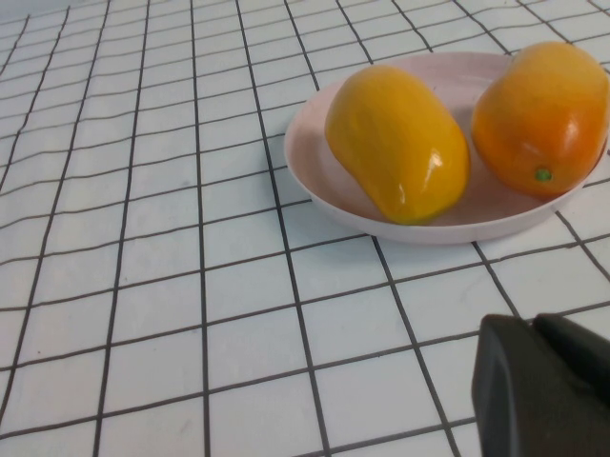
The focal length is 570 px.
Between the surface at (423, 188) and the surface at (220, 224), the one that lies farther from the camera is the surface at (220, 224).
In this image, the depth of the pink plate at (315, 143) is roughly 38 centimetres.
In camera coordinates, the surface at (163, 205) has a depth of 37 centimetres.
